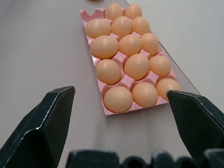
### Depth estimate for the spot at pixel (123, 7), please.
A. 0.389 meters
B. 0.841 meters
A

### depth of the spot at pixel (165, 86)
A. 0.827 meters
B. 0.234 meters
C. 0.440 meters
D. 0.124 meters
B

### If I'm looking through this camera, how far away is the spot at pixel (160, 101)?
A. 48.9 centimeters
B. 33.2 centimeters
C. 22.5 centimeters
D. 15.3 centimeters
C

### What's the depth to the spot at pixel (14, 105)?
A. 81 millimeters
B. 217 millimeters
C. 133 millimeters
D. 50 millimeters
B

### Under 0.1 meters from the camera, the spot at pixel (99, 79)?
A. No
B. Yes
A

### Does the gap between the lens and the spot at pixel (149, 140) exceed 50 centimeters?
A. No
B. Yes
A

